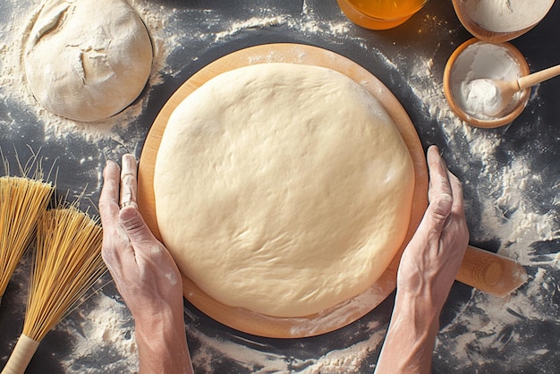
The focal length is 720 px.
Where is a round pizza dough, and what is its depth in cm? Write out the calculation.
Pixel: (283, 188)
Edges: (157, 157), (408, 218)
Size in the image = √((408 - 157)² + (218 - 157)²) = 258 px
Physical size ≈ 29.3 cm
Depth = focal length · physical size / size in the image = 720 · 29.3 / 258 = 81.8 cm
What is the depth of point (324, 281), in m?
0.82
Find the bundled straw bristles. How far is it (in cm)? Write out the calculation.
Pixel: (61, 267)
Edges: (38, 341), (80, 212)
Size in the image = √((80 - 38)² + (341 - 212)²) = 136 px
Physical size ≈ 16.4 cm
Depth = focal length · physical size / size in the image = 720 · 16.4 / 136 = 86.8 cm
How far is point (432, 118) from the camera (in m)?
0.89
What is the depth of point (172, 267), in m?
0.82
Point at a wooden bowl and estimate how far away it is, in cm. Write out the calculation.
Pixel: (453, 79)
Edges: (445, 69), (526, 105)
Size in the image = √((526 - 445)² + (105 - 69)²) = 89 px
Physical size ≈ 10.6 cm
Depth = focal length · physical size / size in the image = 720 · 10.6 / 89 = 85.8 cm
